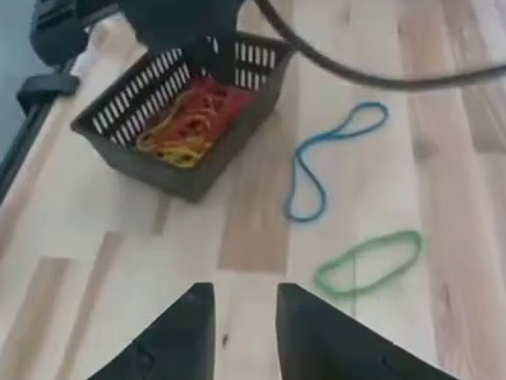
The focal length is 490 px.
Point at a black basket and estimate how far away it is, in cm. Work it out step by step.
Location: (134, 99)
Edges: (141, 58), (245, 144)
Size in pixels = √((245 - 141)² + (144 - 58)²) = 135 px
Real size ≈ 11.3 cm
Distance from the camera = focal length · real size / size in pixels = 490 · 11.3 / 135 = 41.0 cm
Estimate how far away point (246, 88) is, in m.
0.43
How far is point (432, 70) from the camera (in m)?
0.42
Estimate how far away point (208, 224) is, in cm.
35.5
